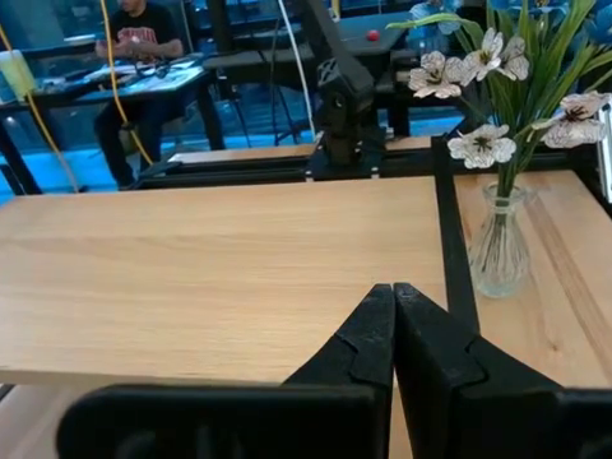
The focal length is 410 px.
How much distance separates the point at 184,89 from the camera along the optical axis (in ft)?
6.332

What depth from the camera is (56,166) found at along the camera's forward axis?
10.766ft

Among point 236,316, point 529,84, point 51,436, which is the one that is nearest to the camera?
point 236,316

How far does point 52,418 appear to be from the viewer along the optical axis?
0.376 meters

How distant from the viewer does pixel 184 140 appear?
2.958 meters

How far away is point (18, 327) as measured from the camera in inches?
9.75

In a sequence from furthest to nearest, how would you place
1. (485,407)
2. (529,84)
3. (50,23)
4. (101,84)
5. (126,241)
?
(50,23) > (101,84) > (126,241) > (529,84) > (485,407)

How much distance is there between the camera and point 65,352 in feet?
0.731

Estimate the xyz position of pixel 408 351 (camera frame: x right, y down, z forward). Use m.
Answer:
(0.021, 0.024, 0.081)

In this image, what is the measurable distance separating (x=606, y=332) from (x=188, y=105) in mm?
2689

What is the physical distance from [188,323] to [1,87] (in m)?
2.362

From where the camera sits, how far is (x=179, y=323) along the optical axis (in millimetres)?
227

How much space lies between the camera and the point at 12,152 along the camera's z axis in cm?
264.0

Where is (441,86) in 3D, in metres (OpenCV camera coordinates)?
(0.083, -0.088, 0.247)

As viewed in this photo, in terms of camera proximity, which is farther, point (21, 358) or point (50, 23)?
point (50, 23)

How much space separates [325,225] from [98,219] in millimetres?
193

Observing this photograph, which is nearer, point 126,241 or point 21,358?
point 21,358

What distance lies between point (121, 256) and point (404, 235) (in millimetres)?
194

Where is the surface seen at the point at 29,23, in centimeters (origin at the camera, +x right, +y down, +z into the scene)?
(-198.8, -149.2, 316.8)

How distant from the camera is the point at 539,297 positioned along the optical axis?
392 millimetres

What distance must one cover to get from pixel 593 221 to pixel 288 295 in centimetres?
45.0

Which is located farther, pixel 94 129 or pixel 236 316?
pixel 94 129

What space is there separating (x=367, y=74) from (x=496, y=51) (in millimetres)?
432
